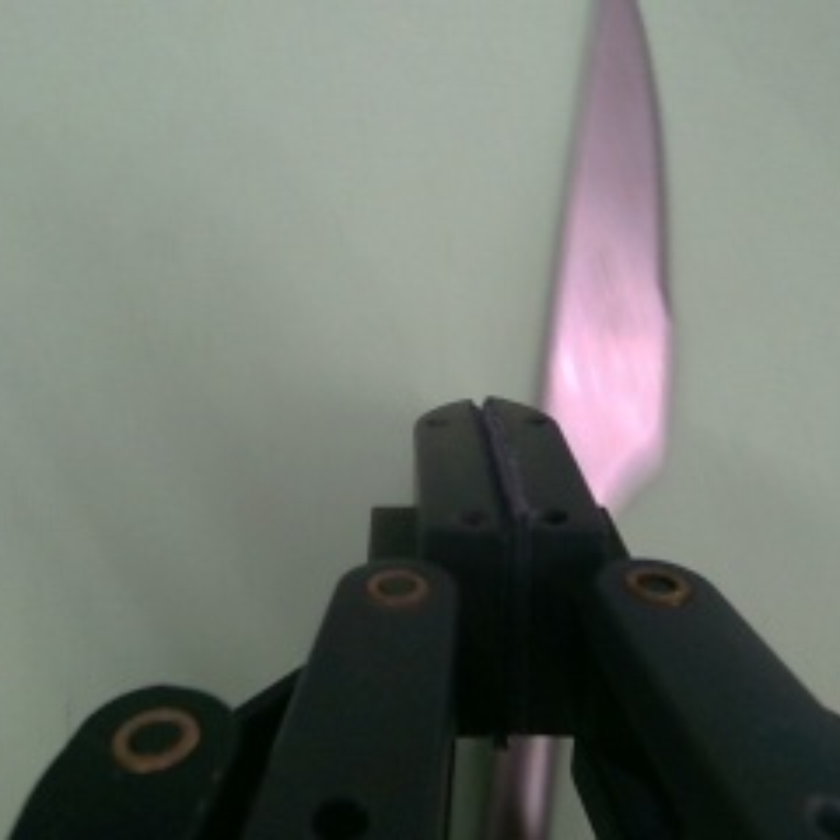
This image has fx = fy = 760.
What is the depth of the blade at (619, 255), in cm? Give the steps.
Real span ≈ 1.7 cm
Opposite edges: (561, 255), (659, 255)
Span in pixels = 659 - 561 = 98 px
Depth = focal length · real span / span in pixels = 760 · 1.7 / 98 = 13.2 cm
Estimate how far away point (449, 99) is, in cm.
14.7
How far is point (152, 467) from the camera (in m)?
0.148
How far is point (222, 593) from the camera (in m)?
0.141
